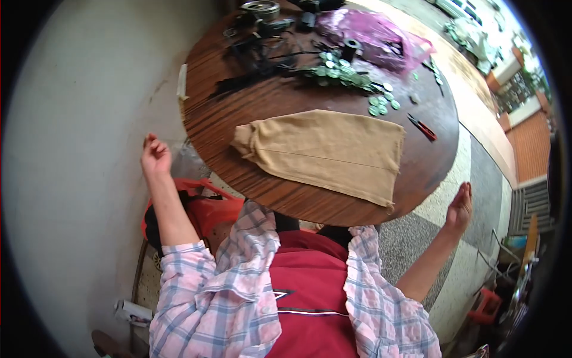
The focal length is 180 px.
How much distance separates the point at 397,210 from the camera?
0.322 m

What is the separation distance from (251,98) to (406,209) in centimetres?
41.6

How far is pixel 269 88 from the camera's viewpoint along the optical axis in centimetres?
37.8

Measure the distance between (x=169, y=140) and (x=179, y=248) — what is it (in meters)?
0.815

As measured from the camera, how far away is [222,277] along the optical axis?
0.694 ft

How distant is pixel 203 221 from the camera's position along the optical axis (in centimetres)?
60.5

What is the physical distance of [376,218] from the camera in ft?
1.064

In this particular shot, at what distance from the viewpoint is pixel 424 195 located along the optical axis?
32.4 cm

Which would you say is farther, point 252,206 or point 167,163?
point 252,206

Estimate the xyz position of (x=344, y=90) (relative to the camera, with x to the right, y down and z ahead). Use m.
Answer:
(0.141, -0.191, 0.367)

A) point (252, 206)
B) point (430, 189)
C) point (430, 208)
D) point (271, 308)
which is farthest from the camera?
point (430, 208)

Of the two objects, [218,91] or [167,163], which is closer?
[167,163]

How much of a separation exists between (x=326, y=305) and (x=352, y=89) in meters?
0.423

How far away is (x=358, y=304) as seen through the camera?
7.57 inches

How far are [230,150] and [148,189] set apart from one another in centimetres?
19.2

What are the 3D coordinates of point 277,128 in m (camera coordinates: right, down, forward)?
(-0.009, -0.091, 0.349)

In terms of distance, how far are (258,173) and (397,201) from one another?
0.289 meters

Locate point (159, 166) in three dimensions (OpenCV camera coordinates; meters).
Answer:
(-0.247, -0.019, 0.308)

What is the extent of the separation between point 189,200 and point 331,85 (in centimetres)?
55.4

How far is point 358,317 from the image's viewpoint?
0.557ft

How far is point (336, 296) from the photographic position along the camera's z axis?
0.688 ft

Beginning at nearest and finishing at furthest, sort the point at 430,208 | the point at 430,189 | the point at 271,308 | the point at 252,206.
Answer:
the point at 271,308
the point at 430,189
the point at 252,206
the point at 430,208
